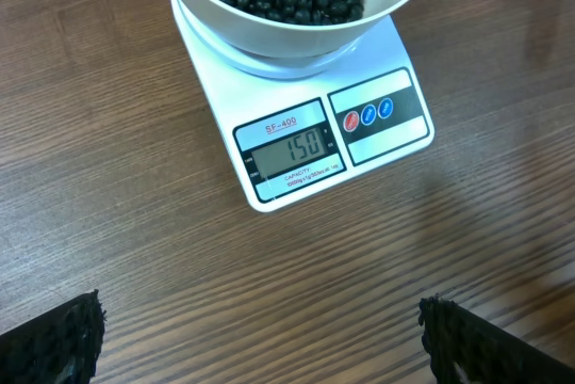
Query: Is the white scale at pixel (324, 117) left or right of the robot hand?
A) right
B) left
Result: A)
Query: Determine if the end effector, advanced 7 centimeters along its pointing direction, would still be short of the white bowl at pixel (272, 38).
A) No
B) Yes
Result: B)
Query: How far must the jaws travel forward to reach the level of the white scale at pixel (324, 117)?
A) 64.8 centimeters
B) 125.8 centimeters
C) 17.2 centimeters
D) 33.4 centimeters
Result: C)
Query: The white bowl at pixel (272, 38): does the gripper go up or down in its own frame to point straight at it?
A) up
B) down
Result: A)
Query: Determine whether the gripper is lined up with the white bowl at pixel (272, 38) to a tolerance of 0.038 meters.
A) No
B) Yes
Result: A)
